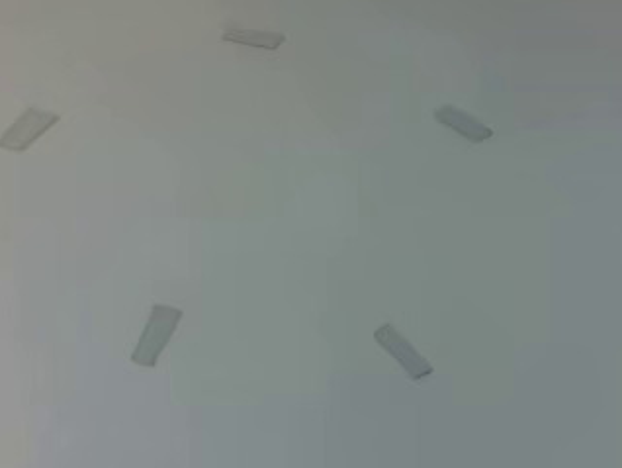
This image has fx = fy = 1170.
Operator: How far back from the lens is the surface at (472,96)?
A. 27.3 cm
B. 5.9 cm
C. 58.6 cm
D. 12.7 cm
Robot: C
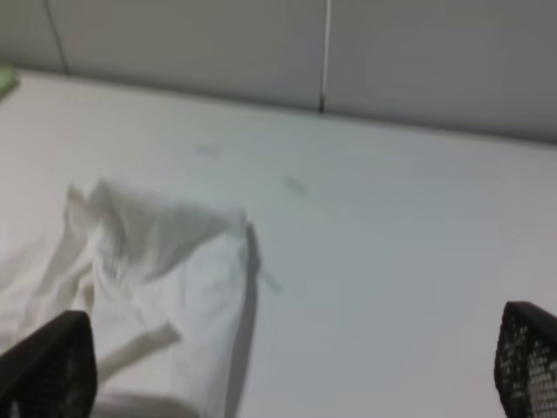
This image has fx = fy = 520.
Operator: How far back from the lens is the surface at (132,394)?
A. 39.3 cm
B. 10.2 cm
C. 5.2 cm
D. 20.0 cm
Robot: A
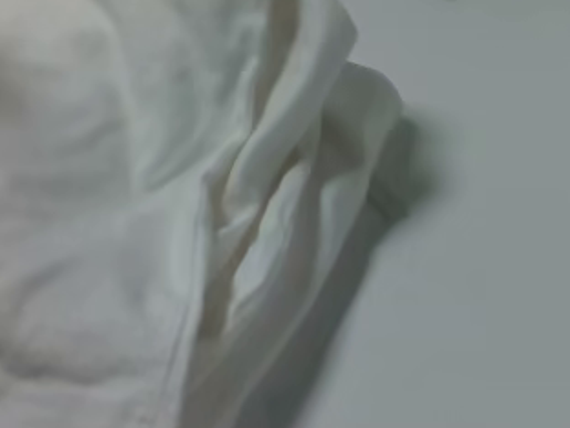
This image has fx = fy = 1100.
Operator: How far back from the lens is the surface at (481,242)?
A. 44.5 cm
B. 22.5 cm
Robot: A
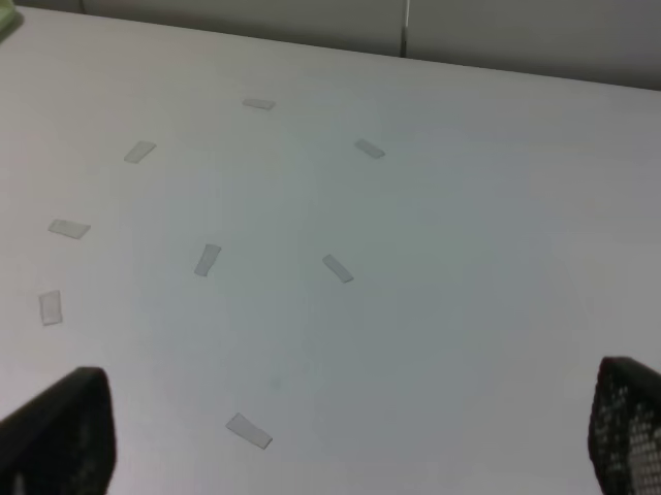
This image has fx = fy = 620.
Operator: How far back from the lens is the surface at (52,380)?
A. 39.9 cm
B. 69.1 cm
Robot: A
